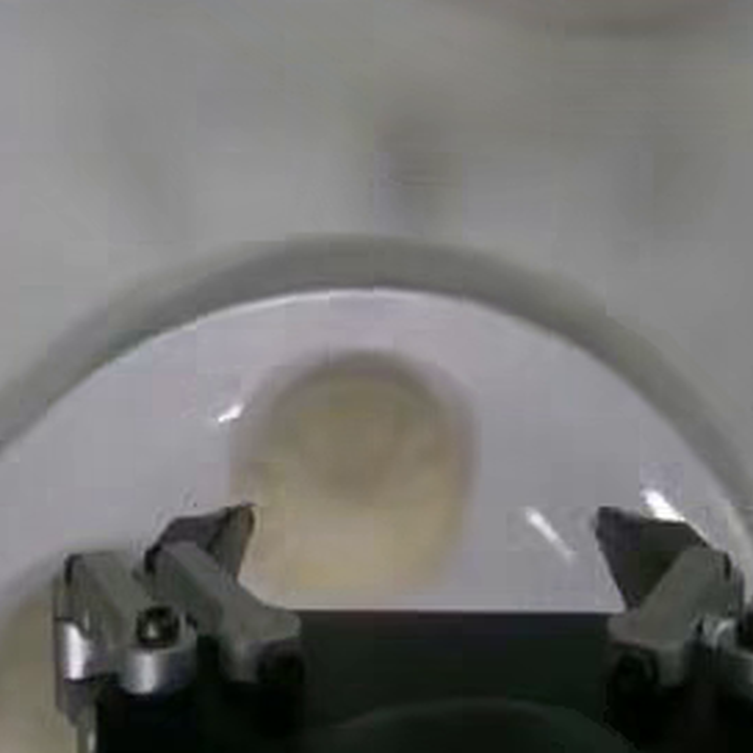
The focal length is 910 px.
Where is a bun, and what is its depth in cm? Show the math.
Location: (352, 460)
Endpoints: (230, 483), (468, 470)
Size in pixels = sqrt((468 - 230)**2 + (483 - 470)**2) = 238 px
Real size ~ 8.6 cm
Depth = focal length * real size / size in pixels = 910 * 8.6 / 238 = 32.9 cm
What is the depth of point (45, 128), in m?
0.330
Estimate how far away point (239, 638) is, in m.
0.147
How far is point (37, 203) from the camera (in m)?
0.327
